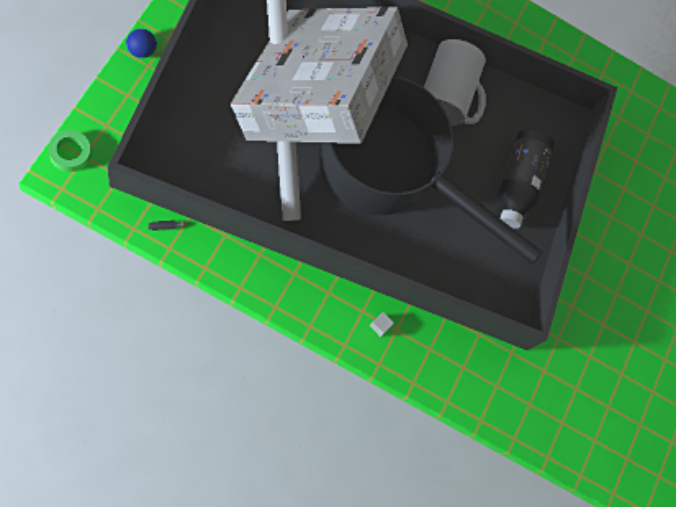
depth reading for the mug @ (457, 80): 1.38 m
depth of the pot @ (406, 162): 1.41 m
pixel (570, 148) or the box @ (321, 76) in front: the box @ (321, 76)
